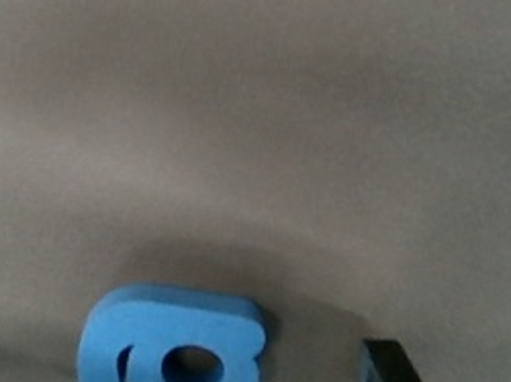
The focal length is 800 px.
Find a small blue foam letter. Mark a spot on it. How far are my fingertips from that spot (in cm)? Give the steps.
Where the fingertips would meet: pixel (126, 375), depth ≈ 16.4 cm
Small blue foam letter: pixel (140, 327), depth ≈ 14.3 cm
Forward = object depth - fingertip depth = 14.3 - 16.4 = -2.1 cm
Right of the fingertips ≈ 0.4 cm
Down from the fingertips ≈ -1.7 cm
Straight-line distance = √(forward² + right² + down²) = √((-2.1)² + 0.4² + (-1.7)²) = 2.7 cm
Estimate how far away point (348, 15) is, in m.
0.139
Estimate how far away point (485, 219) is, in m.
0.143
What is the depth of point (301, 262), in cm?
14.7
